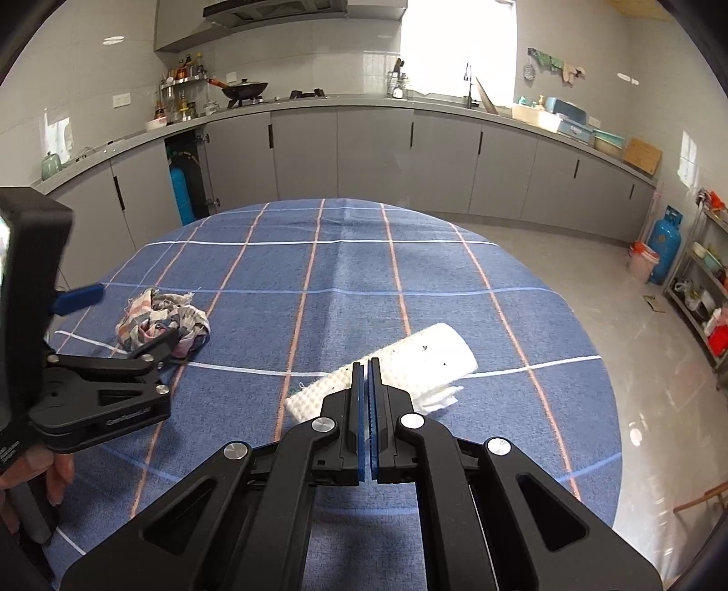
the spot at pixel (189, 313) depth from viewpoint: 0.19m
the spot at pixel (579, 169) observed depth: 1.44m
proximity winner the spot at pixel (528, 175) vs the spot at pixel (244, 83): the spot at pixel (244, 83)
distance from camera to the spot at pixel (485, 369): 0.19m
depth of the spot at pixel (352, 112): 1.34m
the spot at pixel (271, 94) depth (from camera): 1.63m
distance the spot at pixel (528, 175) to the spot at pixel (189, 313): 2.04m
